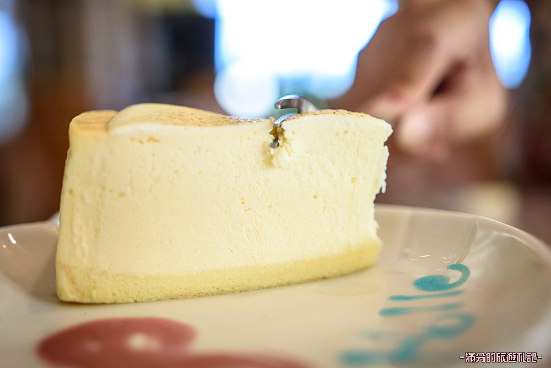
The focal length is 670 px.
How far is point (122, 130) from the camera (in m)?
0.18
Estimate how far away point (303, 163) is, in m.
0.19
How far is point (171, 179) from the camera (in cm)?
18.2
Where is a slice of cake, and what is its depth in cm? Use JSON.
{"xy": [216, 203], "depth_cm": 18.7}
